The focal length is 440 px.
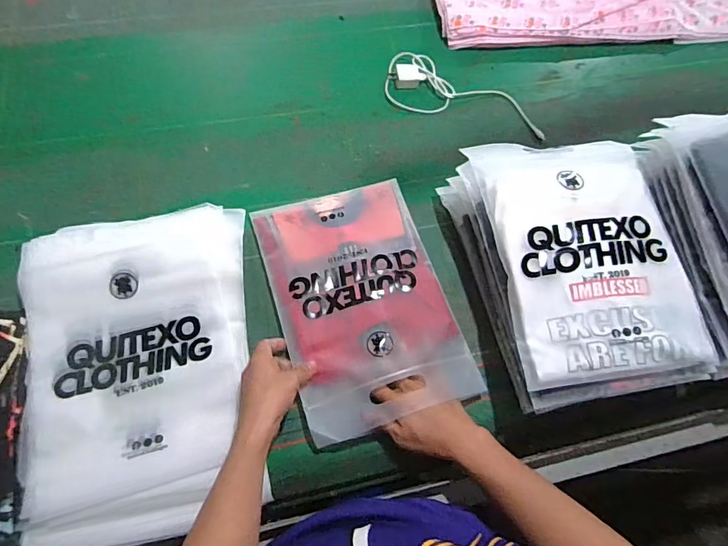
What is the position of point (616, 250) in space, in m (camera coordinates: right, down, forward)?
(0.318, -0.028, 0.554)

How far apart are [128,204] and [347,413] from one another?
1.576 ft

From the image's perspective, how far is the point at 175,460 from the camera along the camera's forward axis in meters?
0.541

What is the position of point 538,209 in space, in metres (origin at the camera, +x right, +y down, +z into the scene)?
(0.230, -0.083, 0.579)

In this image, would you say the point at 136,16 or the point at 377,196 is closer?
the point at 377,196

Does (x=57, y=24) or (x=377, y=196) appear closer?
(x=377, y=196)

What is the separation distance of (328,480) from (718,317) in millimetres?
554

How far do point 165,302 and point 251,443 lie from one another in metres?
0.253

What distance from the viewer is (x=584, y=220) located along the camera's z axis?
0.561m

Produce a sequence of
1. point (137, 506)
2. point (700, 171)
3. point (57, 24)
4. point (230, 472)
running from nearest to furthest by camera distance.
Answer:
point (230, 472) < point (137, 506) < point (700, 171) < point (57, 24)

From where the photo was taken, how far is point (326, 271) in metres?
0.646

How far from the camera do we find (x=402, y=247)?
0.668 meters

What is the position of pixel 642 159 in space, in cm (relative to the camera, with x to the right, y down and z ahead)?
(42.2, -17.2, 66.5)

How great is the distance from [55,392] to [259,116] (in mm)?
530

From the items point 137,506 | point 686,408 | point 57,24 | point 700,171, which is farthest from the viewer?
point 57,24

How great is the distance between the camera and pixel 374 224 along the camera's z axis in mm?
683

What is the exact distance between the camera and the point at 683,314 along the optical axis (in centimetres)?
54.1

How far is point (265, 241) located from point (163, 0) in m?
0.611

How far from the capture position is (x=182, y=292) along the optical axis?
24.24 inches

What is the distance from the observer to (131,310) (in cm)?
60.8

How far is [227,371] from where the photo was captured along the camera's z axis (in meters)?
0.583

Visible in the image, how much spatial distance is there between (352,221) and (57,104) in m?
0.562

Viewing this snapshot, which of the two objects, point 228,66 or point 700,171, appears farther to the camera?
point 228,66
